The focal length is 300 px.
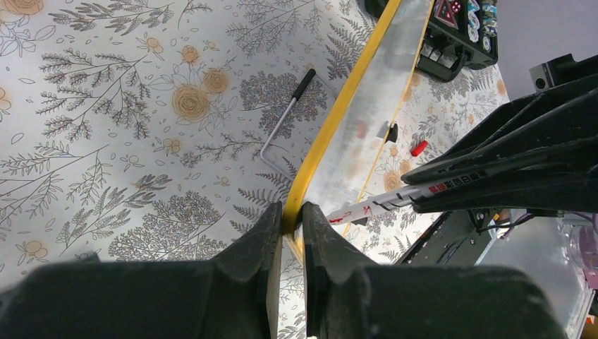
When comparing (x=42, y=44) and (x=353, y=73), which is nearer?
(x=353, y=73)

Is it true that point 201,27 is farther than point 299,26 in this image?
No

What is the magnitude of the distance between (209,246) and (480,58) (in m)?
0.609

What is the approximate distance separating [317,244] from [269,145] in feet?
0.972

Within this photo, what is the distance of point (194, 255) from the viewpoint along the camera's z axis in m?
0.320

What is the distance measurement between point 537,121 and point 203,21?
345 millimetres

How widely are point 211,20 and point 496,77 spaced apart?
0.680 metres

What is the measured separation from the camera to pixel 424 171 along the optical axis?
0.157m

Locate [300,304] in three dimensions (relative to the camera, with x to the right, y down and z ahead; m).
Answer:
(0.000, 0.165, 0.381)

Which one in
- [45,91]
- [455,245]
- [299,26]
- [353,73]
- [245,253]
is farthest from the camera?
[455,245]

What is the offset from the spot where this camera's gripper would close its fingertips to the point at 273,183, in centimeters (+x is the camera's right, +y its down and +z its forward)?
(-3.1, -0.5, 22.8)

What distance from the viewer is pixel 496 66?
728 millimetres

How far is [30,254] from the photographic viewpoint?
0.251 metres

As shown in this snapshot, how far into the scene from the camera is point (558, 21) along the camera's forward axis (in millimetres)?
669

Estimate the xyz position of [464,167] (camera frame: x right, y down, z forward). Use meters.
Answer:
(0.078, -0.003, 0.143)

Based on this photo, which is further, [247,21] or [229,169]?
[247,21]

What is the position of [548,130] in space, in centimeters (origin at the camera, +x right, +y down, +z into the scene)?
(10.0, -1.7, 12.1)

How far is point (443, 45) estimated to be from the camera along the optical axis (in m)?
0.545

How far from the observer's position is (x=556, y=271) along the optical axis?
787 millimetres

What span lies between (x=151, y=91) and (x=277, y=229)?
0.902ft

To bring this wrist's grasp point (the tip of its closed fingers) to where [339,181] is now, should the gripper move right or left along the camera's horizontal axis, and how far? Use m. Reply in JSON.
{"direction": "right", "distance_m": 0.027}

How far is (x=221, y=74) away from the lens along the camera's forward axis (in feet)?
1.167

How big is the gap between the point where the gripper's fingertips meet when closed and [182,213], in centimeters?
20.9

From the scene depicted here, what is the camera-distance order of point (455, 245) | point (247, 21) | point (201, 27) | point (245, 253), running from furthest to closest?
point (455, 245)
point (247, 21)
point (201, 27)
point (245, 253)

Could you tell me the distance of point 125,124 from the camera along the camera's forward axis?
0.298 metres

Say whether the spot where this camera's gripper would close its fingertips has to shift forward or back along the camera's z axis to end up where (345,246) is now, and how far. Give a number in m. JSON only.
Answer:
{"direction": "back", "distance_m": 0.060}
